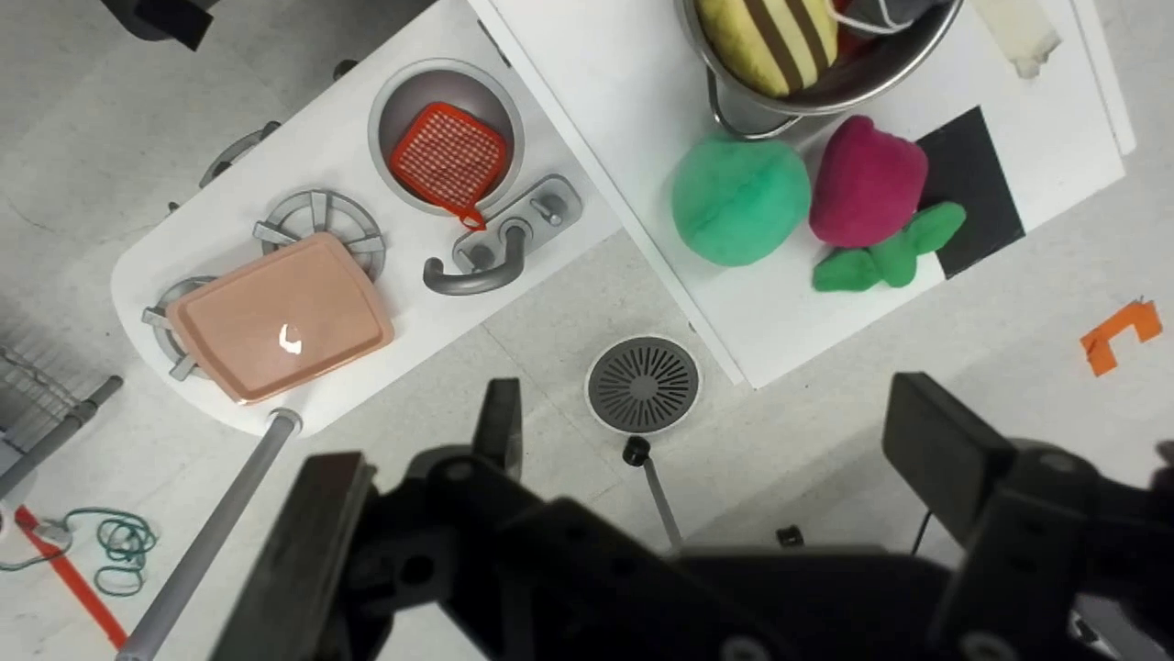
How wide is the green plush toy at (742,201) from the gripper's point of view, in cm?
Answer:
~6.8 centimeters
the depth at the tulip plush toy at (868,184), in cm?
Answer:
~33.0 centimeters
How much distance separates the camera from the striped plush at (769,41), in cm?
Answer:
~29.1 centimeters
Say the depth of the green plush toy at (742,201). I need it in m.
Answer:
~0.315 meters
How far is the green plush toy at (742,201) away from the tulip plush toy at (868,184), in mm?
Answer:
~68 millimeters
